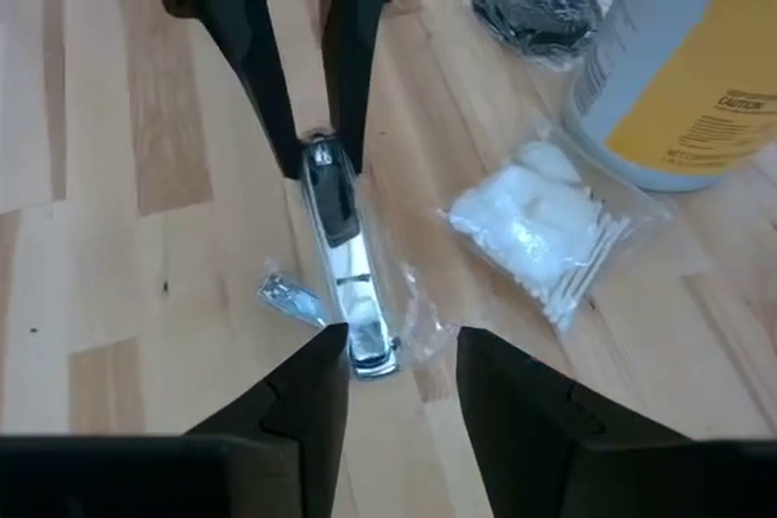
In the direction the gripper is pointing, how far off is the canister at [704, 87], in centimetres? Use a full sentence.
The forward distance from the fingertips along the approach axis to the canister at [704, 87] is 12 centimetres.
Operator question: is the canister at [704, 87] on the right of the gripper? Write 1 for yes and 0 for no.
1
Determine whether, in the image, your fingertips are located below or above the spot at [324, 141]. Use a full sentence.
In the image, the fingertips are below the spot at [324, 141].
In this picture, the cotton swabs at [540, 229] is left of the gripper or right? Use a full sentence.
Measured against the claw, the cotton swabs at [540, 229] lies right.
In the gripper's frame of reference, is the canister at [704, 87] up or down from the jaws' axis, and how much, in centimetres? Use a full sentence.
The up/down move of the end effector in its own frame that lines it up with the canister at [704, 87] is 6 centimetres up.
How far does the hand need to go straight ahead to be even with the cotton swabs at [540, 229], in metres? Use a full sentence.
Looking down the gripper's axis, the fingertips are behind the cotton swabs at [540, 229] by 0.14 metres.
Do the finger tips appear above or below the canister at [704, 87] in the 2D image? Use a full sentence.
The finger tips appear below the canister at [704, 87] in the 2D image.
